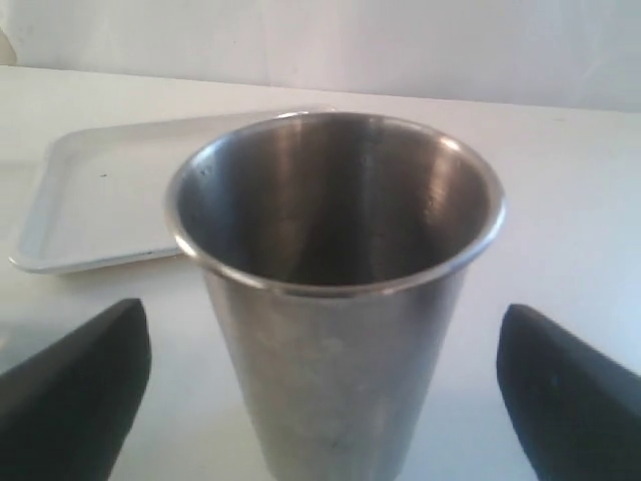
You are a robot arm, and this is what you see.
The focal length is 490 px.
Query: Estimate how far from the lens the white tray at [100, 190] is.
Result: The white tray at [100, 190] sits about 14.3 inches away.
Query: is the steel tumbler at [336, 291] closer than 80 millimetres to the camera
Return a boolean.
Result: False
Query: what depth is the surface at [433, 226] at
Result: It's 6.4 inches away.
